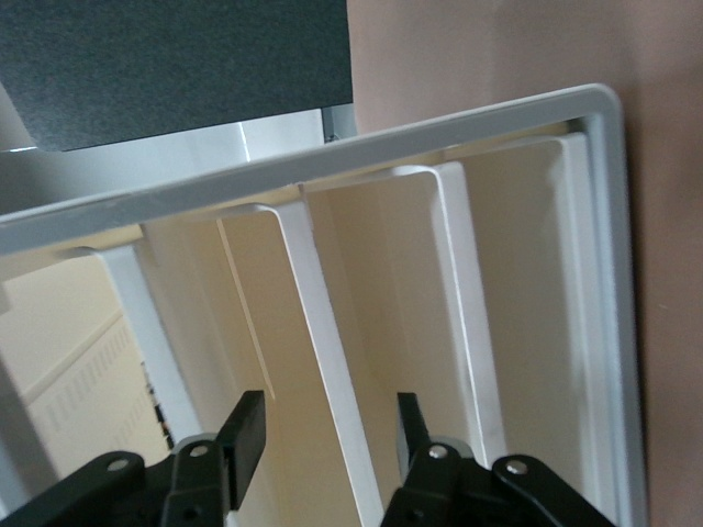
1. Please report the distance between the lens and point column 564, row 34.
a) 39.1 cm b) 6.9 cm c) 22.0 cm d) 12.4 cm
c
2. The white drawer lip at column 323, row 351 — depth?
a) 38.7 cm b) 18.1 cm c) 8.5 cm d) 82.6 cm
b
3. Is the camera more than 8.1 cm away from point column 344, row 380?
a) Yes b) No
a
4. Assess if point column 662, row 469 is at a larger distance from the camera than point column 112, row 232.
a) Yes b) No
a
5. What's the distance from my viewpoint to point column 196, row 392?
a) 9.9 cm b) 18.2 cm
b
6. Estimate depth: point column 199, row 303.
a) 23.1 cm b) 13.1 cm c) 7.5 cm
a
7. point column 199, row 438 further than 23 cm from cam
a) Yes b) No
b
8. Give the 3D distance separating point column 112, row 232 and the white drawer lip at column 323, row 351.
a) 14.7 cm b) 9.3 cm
b
